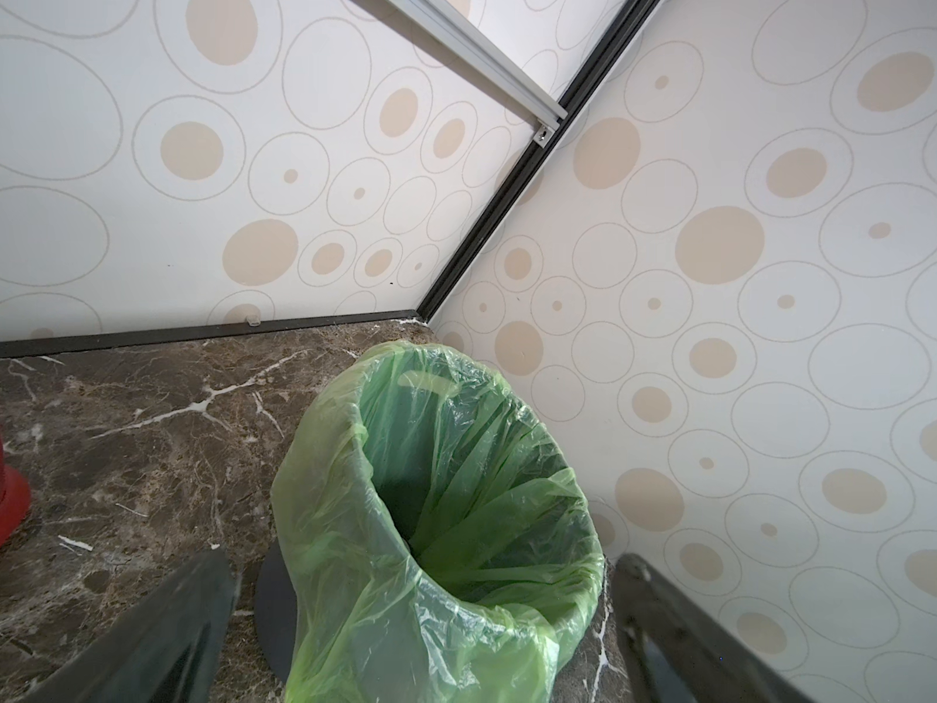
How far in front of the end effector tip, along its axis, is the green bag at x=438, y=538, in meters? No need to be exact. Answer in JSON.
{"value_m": 0.21}
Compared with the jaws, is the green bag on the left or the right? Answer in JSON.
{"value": "right"}
